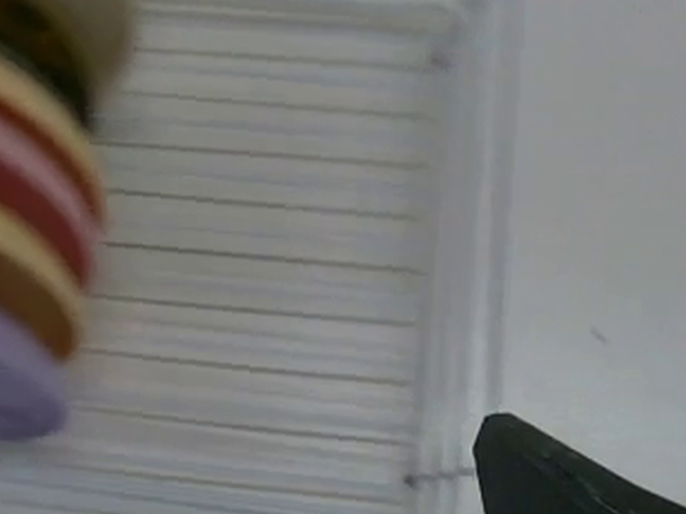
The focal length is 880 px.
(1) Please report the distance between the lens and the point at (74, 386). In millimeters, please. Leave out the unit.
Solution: 433
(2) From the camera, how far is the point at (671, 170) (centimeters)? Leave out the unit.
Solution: 47.8
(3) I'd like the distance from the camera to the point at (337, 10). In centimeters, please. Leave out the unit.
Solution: 50.4
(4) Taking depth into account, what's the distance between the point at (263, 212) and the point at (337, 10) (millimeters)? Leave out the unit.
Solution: 127
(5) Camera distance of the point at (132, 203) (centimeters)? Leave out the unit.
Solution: 46.5
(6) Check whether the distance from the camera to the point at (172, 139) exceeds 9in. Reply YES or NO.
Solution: YES
